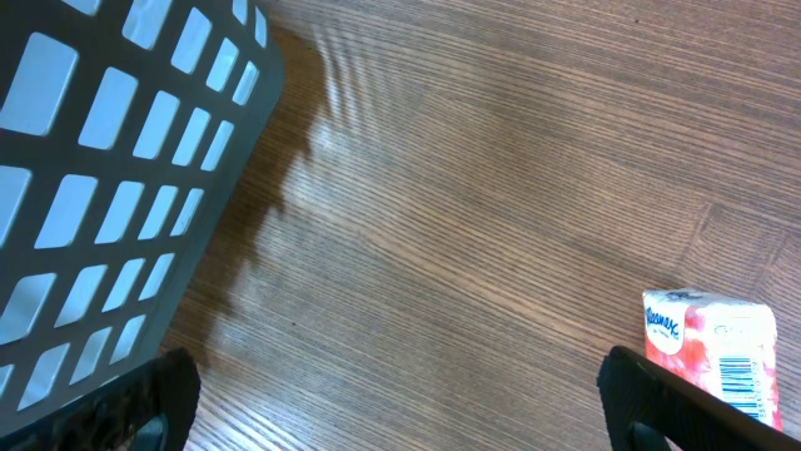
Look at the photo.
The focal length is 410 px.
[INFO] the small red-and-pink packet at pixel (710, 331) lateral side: right
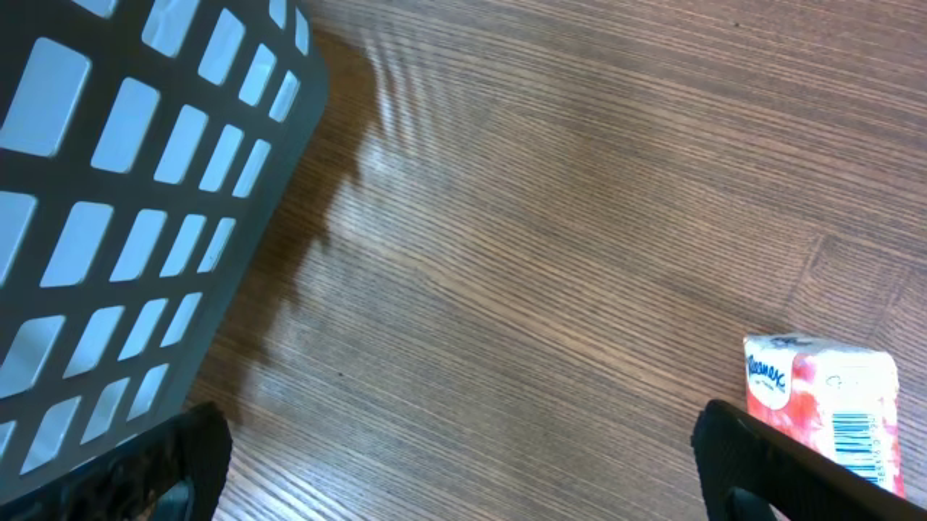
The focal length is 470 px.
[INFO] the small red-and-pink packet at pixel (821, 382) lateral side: right
